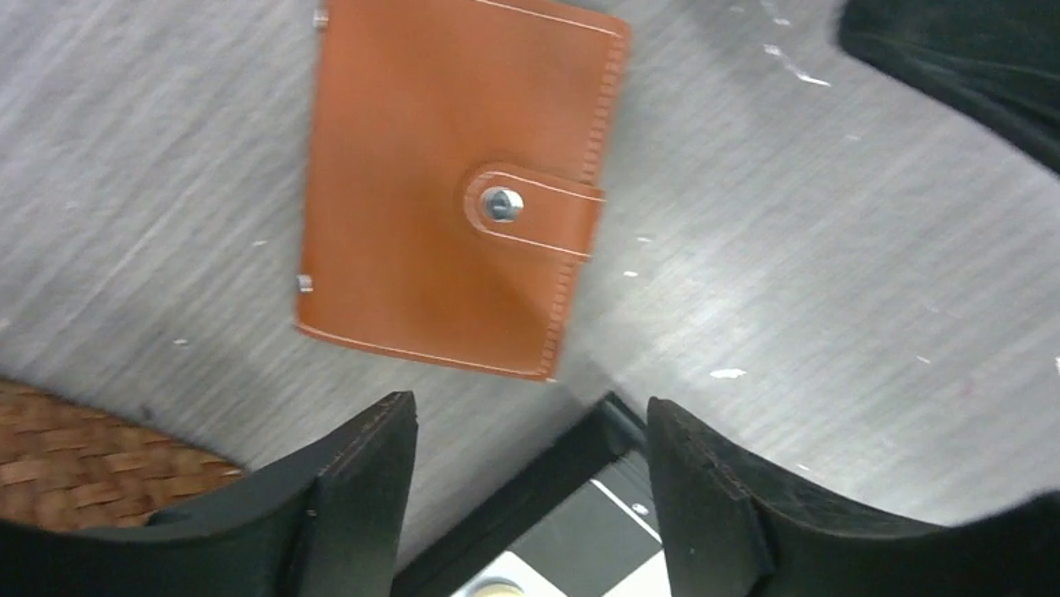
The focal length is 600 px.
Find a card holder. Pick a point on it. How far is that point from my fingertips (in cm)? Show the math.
Where the fingertips would meet: pixel (526, 406), depth ≈ 14.9 cm
Card holder: pixel (467, 86), depth ≈ 15.5 cm
Ahead = object depth - fingertip depth = 15.5 - 14.9 = 0.6 cm
Right of the fingertips ≈ -1.5 cm
Down from the fingertips ≈ -8.3 cm
Total distance = √(ahead² + right² + down²) = √(0.6² + (-1.5)² + (-8.3)²) = 8.5 cm
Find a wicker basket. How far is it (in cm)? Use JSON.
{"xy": [62, 468], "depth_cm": 17.0}
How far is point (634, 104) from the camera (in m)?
0.173
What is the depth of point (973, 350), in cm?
20.7
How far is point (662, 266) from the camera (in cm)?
19.1
